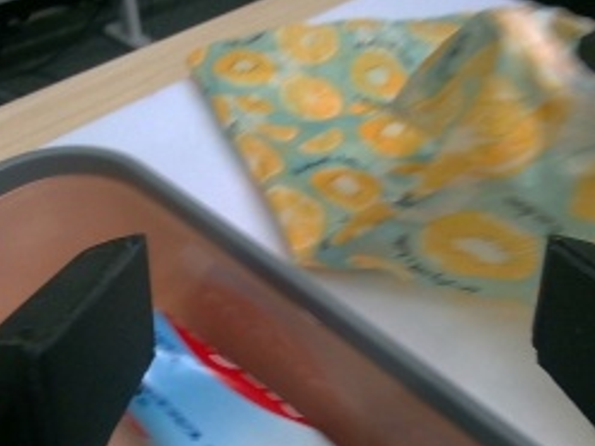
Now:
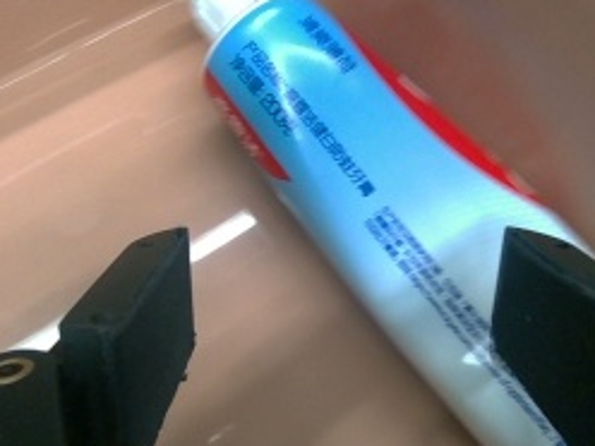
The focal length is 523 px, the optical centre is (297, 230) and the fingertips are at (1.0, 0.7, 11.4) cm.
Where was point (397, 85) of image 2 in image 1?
[210, 362]
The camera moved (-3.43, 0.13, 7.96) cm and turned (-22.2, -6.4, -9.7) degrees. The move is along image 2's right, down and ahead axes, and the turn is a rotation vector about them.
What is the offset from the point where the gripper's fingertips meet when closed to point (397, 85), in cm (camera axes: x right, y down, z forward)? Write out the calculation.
Same point in image 1: (210, 362)
Lens distortion: small
Without the rotation = (210, 362) rotated by (22.2, 6.4, 9.7) degrees = (267, 145)
Shift in x = 267 - 397 = -130 px
Pixels from centre = 267 - 297 = -30 px
Depth = (focal length * move right - pixels from centre * move ahead) / shift = (523 * (-3.43) - (-30) * 7.96) / (-130) = (-1793.89 - (-238.8)) / (-130) = -1555.09 / (-130) = 12.0 cm
Right of the camera = (x - centre x) * depth / focal length = (397 - 297) * 12.0 / 523 = 2.3 cm
Down from the camera = (y - centre y) * depth / focal length = (85 - 230) * 12.0 / 523 = -3.3 cm
Offset = (right, down, depth) - fingertips = (2.3, -3.3, 12.0) - (1.0, 0.7, 11.4) = (1.3, -4.0, 0.6) cm
Is that point where the fingertips would close? no
